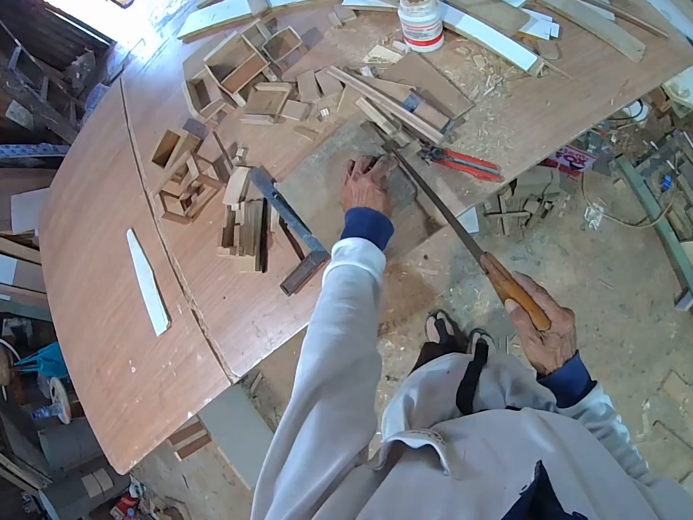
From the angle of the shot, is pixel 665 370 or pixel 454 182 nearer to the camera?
pixel 454 182

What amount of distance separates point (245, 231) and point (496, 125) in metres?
0.498

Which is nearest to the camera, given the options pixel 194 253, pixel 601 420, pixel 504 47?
pixel 601 420

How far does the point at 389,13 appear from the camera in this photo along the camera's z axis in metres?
0.641

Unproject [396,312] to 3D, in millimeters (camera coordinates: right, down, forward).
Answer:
(196, 205, 1327)

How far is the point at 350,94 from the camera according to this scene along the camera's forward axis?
62.6cm

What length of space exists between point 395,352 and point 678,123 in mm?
1679

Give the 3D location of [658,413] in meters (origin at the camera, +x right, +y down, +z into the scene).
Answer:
(1.406, 0.681, 0.950)

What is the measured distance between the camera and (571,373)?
0.320 metres

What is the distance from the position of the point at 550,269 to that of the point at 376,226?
0.995m

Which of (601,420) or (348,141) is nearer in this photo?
(601,420)

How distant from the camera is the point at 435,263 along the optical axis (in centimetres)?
131.7

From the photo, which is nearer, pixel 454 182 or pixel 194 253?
pixel 454 182

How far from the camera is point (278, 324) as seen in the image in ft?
2.098

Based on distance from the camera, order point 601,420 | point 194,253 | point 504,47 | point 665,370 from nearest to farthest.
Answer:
point 601,420
point 504,47
point 194,253
point 665,370

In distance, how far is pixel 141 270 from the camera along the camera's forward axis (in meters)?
0.786

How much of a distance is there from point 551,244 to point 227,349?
1.179 meters

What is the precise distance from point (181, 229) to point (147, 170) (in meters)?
0.243

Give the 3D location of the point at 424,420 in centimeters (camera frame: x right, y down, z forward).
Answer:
(9.8, 21.2, 41.0)

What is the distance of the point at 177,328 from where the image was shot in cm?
73.4

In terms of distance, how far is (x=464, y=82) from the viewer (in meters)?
0.566

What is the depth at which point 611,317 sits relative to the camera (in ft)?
3.530

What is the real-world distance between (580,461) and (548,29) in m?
0.752
